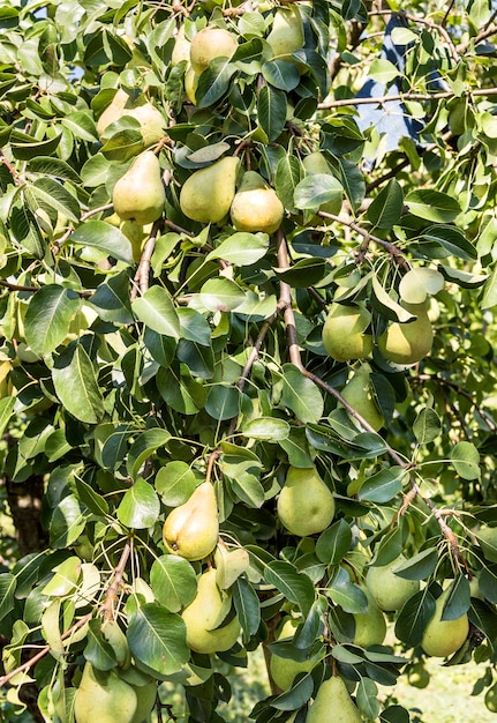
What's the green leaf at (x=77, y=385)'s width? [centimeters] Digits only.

5

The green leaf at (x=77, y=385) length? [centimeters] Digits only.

9

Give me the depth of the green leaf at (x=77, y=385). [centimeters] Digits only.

148

